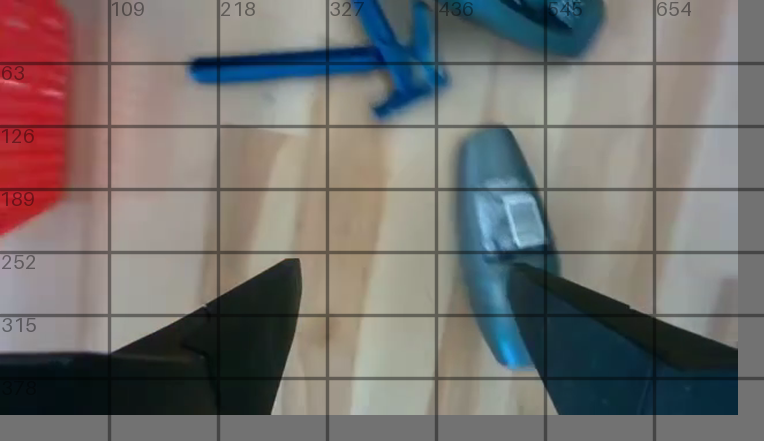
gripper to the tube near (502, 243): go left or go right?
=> Right.
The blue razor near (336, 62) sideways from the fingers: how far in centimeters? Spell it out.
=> Three centimetres to the left.
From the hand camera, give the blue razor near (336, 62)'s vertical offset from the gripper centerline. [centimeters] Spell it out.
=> Six centimetres up.
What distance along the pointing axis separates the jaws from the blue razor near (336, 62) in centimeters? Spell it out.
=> Nine centimetres.
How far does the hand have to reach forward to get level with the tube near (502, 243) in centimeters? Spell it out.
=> Six centimetres.
